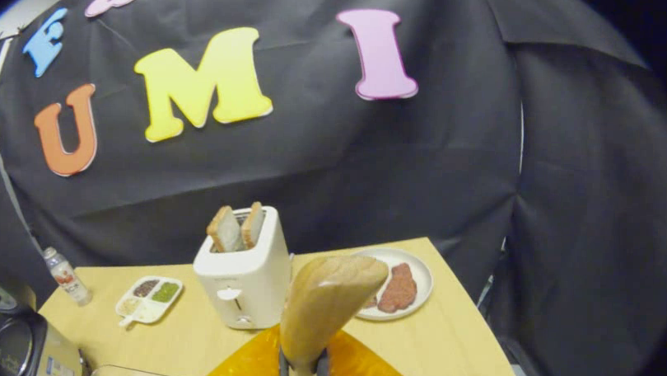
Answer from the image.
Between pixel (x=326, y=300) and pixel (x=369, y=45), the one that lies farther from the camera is pixel (x=369, y=45).
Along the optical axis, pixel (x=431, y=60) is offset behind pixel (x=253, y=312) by 28.1cm.
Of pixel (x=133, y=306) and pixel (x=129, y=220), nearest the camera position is pixel (x=133, y=306).
